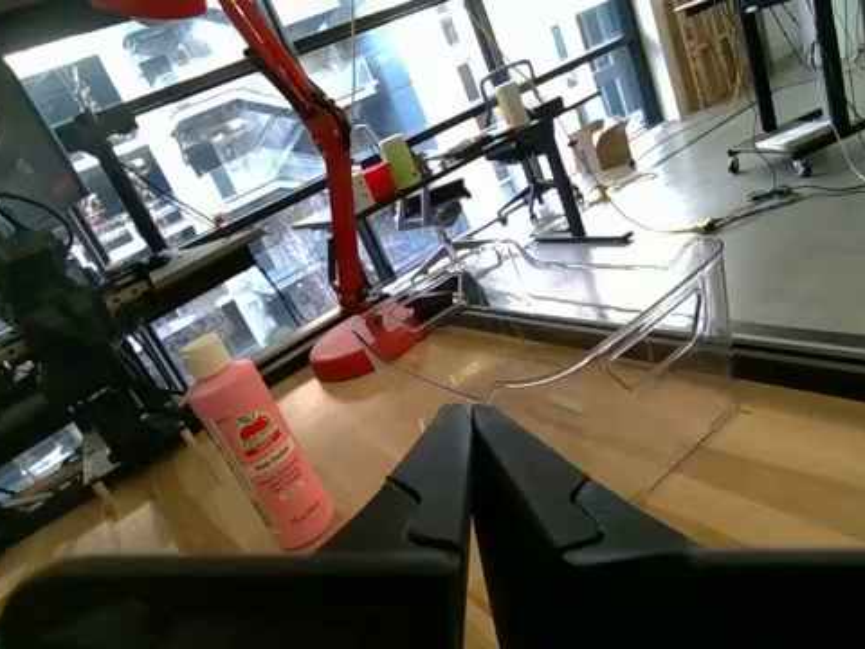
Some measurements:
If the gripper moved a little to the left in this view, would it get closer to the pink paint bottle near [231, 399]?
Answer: Yes.
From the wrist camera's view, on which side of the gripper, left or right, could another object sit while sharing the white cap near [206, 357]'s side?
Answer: Left.
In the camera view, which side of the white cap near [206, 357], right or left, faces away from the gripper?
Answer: Left.
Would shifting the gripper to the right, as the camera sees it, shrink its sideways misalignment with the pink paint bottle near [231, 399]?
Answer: No.
